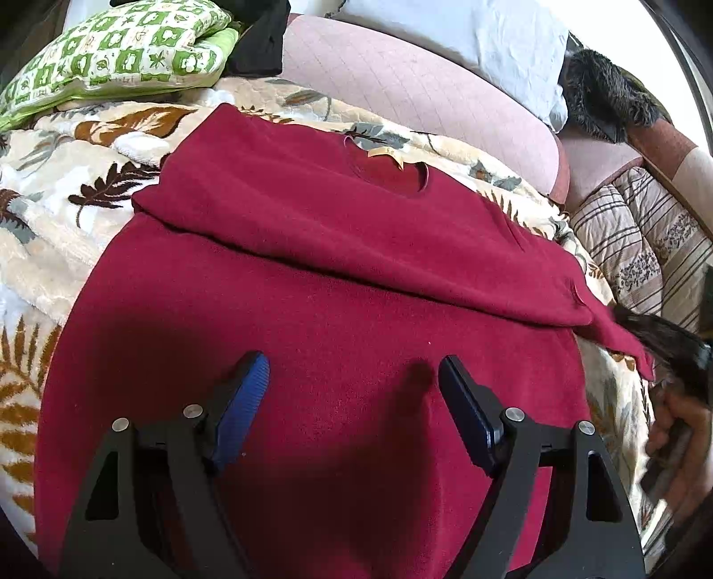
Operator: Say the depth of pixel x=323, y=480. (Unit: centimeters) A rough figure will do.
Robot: 8
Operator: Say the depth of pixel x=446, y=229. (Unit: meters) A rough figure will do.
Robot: 0.20
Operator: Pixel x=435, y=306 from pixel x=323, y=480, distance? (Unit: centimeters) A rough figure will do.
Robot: 11
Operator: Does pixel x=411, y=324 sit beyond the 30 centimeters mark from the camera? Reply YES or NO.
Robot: NO.
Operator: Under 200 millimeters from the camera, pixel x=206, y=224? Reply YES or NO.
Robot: YES.
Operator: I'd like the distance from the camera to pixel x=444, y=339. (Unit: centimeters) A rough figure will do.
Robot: 14
